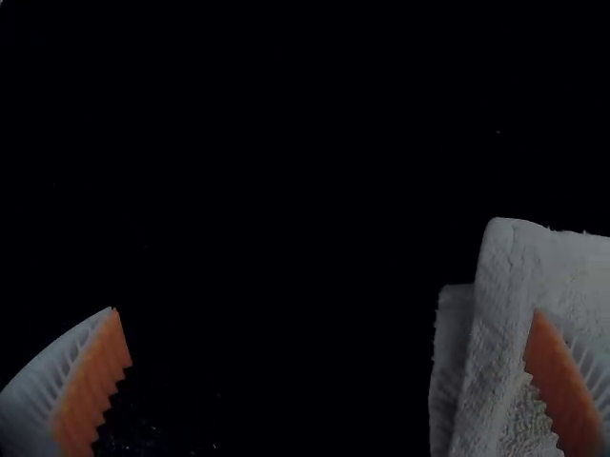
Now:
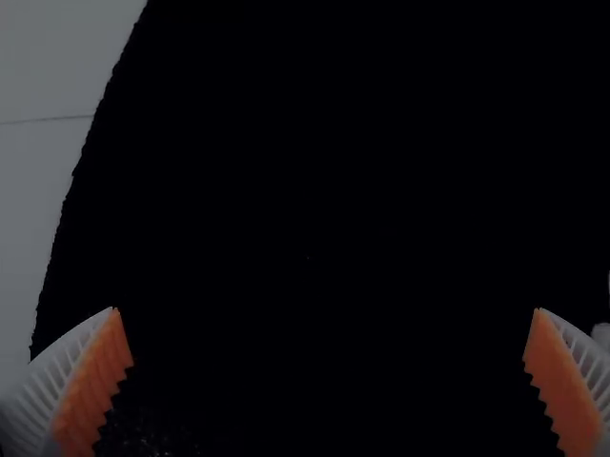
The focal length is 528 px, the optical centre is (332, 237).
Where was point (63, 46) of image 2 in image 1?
out of view
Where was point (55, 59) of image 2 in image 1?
out of view
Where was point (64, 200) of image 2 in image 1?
out of view
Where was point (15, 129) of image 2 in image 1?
out of view
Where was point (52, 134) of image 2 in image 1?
out of view
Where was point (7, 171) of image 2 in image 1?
out of view
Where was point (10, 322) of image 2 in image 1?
out of view
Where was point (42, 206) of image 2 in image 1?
out of view
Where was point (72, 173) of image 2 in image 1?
out of view
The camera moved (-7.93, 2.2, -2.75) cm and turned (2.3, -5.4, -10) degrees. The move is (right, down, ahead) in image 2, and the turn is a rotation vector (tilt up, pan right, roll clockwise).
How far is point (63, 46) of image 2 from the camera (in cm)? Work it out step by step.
Match in image 1: out of view, so can't triangulate
Depth by eye: about 29.6 cm
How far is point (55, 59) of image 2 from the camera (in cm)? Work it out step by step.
Match in image 1: out of view, so can't triangulate
Depth by eye: about 29.1 cm
